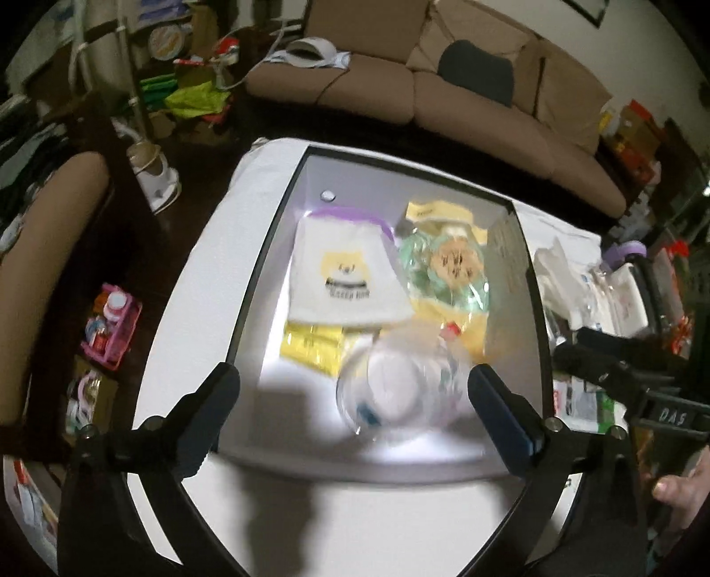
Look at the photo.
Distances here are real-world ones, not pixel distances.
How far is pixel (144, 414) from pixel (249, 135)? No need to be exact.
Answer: about 110 cm
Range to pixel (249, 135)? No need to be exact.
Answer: about 97 cm
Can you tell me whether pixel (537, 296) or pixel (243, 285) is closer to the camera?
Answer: pixel (537, 296)
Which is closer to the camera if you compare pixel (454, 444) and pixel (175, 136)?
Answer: pixel (454, 444)
